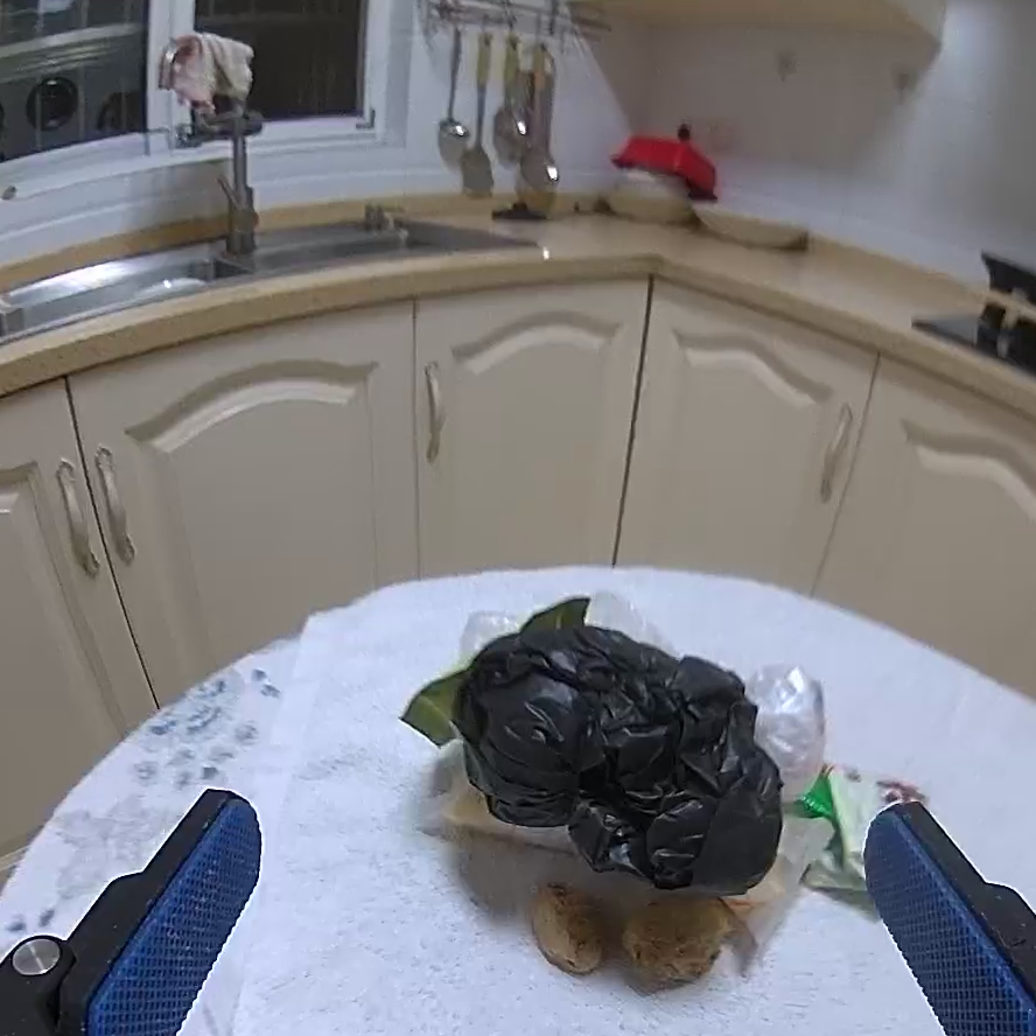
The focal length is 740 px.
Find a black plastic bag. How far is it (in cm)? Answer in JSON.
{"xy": [599, 735], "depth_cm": 23.9}
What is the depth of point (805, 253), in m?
1.361
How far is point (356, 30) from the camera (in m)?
1.163
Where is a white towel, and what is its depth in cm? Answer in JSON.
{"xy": [203, 67], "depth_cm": 85.1}
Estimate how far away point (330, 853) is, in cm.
30.6
